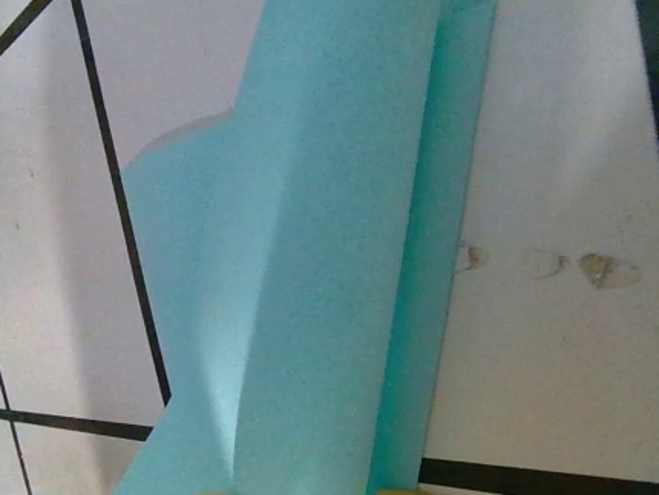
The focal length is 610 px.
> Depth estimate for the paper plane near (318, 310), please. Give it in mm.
79 mm
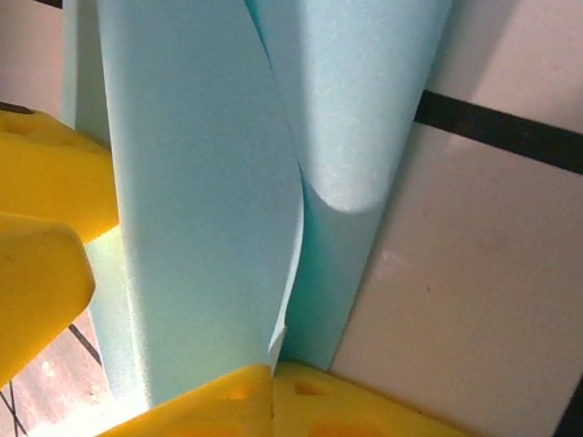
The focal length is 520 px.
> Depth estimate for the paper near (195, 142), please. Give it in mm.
86 mm
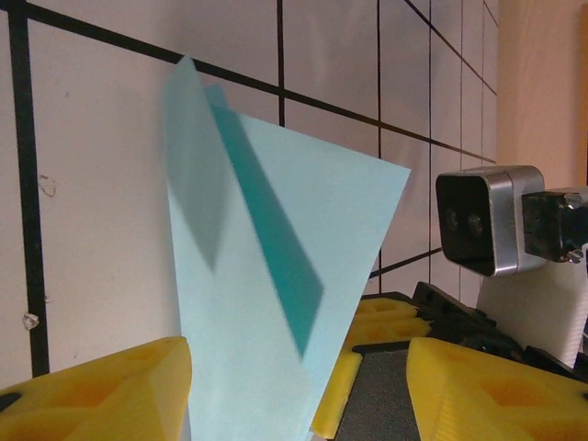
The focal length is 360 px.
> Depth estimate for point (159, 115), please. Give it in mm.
120 mm
